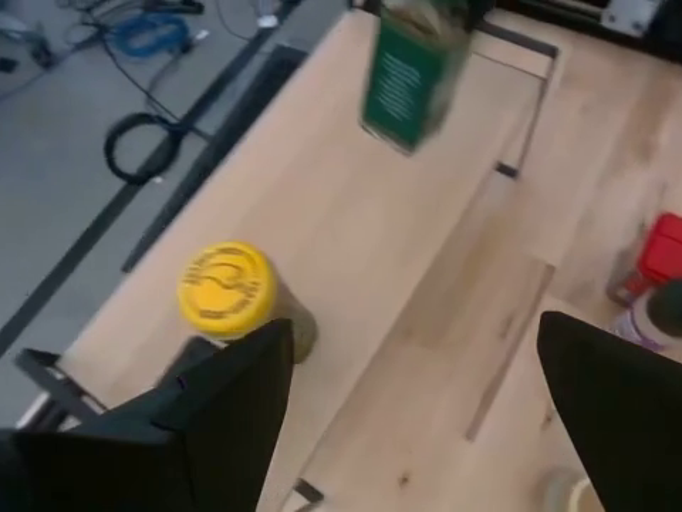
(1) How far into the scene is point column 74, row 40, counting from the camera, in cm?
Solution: about 199.0 centimeters
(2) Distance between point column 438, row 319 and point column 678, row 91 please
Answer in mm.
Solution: about 408 millimeters
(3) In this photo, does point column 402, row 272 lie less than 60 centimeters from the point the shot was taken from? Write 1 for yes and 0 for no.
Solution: 1
